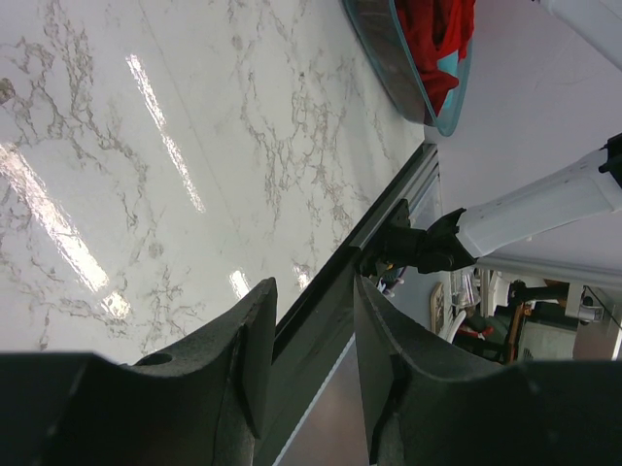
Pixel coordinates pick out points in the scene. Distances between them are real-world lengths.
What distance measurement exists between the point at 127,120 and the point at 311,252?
267 millimetres

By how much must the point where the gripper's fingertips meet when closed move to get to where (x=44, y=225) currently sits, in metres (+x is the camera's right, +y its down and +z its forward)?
(-0.164, -0.024, 0.080)

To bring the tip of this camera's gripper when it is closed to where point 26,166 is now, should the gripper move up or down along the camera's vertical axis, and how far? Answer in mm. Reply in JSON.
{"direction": "up", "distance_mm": 58}

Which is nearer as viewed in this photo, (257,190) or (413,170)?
(257,190)

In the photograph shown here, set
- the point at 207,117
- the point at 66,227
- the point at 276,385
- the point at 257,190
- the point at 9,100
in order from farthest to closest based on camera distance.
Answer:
1. the point at 276,385
2. the point at 257,190
3. the point at 207,117
4. the point at 66,227
5. the point at 9,100

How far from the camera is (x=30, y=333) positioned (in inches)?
9.07

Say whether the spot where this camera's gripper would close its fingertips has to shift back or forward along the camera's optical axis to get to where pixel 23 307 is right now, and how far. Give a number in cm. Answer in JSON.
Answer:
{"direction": "forward", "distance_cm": 7.6}

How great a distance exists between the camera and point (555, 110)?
675 millimetres

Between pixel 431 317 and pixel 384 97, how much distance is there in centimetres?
58.0

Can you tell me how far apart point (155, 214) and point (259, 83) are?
0.538 feet

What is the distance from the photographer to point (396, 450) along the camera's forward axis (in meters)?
0.07

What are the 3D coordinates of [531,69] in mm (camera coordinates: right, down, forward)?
(374, -289, 658)

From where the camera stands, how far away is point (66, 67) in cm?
22.9

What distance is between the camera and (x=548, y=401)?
0.03 metres

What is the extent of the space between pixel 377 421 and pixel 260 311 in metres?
0.04

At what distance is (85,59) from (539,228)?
0.50 metres

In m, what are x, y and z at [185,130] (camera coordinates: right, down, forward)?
(-0.105, -0.084, 0.303)

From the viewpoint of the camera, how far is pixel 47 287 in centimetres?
23.5

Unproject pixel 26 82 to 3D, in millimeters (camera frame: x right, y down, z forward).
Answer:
(-164, -87, 213)

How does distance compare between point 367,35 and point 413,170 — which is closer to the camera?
point 367,35

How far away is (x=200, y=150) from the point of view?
0.32 meters

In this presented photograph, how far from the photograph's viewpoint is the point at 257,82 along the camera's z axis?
361 mm

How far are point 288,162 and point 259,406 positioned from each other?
1.103ft

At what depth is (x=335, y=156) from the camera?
0.49 metres

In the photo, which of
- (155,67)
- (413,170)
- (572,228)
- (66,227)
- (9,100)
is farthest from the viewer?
(572,228)

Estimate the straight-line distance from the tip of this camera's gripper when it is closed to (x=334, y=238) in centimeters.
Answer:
37.1

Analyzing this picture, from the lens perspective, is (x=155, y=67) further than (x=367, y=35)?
No
